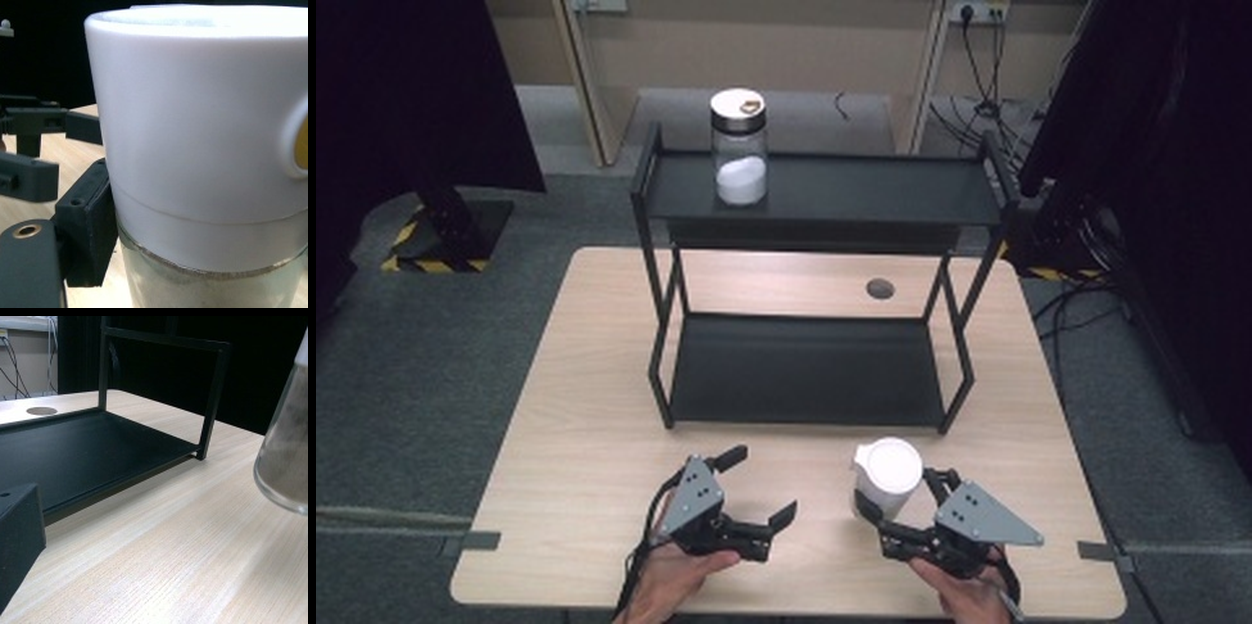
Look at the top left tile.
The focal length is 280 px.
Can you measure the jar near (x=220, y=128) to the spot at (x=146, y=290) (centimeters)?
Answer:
That's roughly 5.5 cm.
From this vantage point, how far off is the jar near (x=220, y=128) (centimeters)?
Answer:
Close to 4.9 cm.
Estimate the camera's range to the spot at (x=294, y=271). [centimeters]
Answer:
About 7.3 cm.
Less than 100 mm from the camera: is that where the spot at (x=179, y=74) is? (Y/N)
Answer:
Y
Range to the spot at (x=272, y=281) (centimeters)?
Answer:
7.0 cm, roughly.
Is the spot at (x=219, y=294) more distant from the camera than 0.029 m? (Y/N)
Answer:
Y
